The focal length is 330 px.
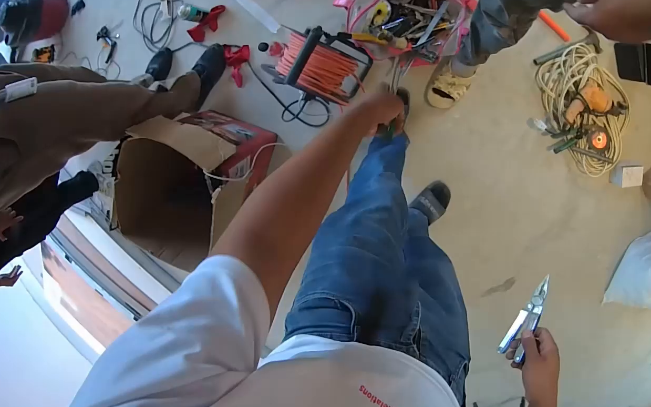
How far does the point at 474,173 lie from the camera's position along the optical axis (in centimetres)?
111.4

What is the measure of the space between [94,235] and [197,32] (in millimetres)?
1162

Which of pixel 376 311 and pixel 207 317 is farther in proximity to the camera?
pixel 376 311

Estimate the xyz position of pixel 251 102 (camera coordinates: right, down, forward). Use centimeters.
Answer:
(-28.6, -38.0, 116.2)

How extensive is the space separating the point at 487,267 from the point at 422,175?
528mm

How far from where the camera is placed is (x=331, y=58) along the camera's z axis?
31.33 inches

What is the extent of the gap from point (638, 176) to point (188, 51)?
188.7 cm

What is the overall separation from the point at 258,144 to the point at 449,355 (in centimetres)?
83.5

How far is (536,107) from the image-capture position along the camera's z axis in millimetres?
949

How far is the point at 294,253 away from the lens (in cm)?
34.0

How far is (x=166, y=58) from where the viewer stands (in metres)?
1.121

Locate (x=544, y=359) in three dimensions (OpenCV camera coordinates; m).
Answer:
(0.310, 0.224, 0.348)

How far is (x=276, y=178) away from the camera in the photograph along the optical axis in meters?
0.319

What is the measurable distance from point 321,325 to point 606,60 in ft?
4.415

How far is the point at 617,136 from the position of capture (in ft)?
2.855

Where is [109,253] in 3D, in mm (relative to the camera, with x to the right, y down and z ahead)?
(-1171, 222, 1432)

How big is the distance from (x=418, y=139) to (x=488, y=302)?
2.795ft

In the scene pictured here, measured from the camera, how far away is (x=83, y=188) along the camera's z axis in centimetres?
132.7

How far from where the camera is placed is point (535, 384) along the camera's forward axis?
33.5 centimetres

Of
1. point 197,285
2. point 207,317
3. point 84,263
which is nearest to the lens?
point 207,317

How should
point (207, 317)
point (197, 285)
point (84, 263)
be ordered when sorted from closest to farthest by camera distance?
point (207, 317) → point (197, 285) → point (84, 263)
